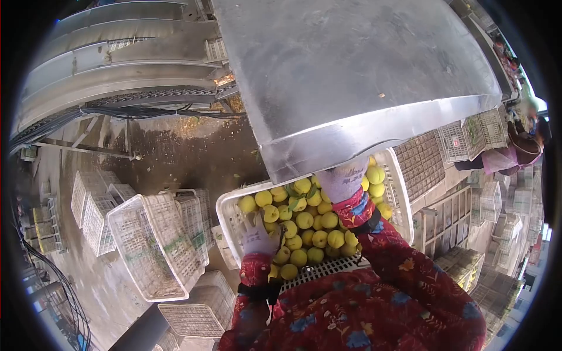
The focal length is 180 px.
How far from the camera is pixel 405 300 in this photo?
7.33 inches

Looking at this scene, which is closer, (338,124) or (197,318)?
(338,124)

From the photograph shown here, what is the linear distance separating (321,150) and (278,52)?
0.340 ft

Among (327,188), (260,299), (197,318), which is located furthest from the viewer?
(197,318)

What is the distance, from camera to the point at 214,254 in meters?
1.660

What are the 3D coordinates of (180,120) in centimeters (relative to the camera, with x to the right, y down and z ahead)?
(-101.5, -62.4, 150.9)

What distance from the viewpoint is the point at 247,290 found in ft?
1.125

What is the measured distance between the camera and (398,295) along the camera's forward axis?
0.207m

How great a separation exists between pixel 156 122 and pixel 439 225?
3.375 m

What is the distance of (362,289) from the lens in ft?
0.903

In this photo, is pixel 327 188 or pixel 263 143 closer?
pixel 263 143

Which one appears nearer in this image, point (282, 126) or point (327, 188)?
point (282, 126)

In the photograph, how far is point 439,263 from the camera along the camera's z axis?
4.244 feet

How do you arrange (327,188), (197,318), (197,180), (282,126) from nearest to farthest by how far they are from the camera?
(282,126) < (327,188) < (197,318) < (197,180)

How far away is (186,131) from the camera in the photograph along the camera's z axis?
150.7 cm

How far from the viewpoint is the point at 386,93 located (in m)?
0.145

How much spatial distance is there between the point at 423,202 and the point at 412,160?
892 millimetres

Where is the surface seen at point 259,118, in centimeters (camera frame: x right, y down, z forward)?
(-1.9, -5.2, 13.8)

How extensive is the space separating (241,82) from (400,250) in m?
0.367

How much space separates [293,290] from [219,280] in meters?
1.287

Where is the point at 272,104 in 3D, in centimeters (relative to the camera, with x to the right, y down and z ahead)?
(-0.8, -6.4, 13.9)

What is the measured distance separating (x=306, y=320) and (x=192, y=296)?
1.311m

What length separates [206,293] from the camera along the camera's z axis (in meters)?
1.153
